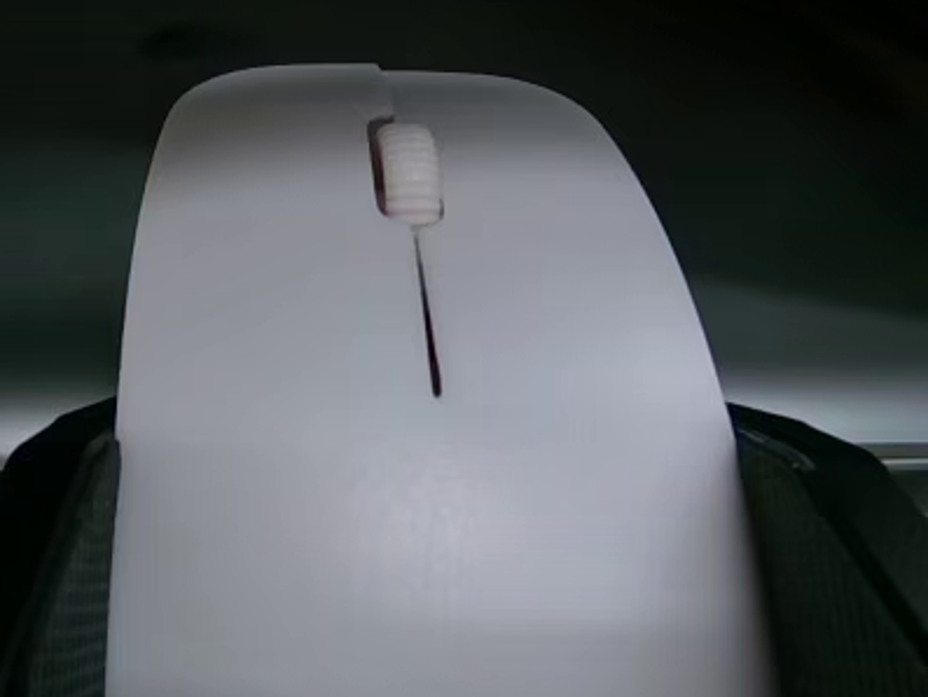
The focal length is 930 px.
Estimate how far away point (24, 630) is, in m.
0.063
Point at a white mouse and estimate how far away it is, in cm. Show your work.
Location: (438, 639)
Edge pixels: (122, 478), (737, 478)
Apparent size = 737 - 122 = 615 px
Physical size: about 5.3 cm
Depth = focal length * physical size / apparent size = 930 * 5.3 / 615 = 8.0 cm
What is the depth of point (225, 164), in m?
0.102
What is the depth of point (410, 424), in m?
0.084
